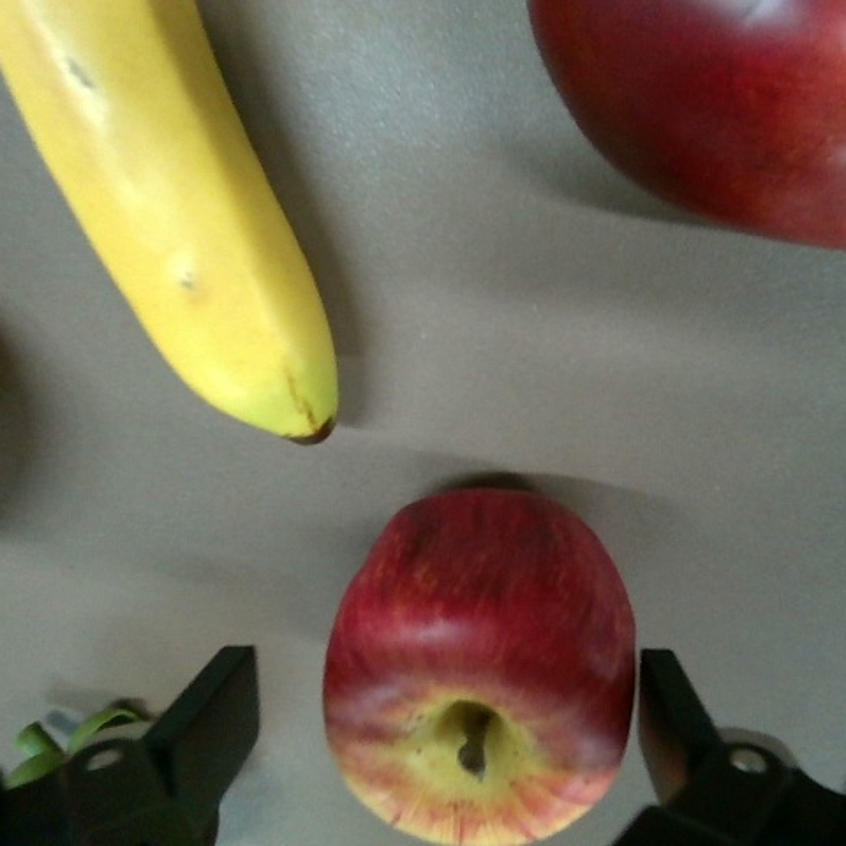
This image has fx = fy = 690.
1. Please report the up or down distance, in the wrist camera image, between the gripper's pointing line and the apple at pixel (480, 661). [inches]
1.0 up
2. I want to know how far the apple at pixel (480, 661) is from the camera. [inches] Digits only.
4.8
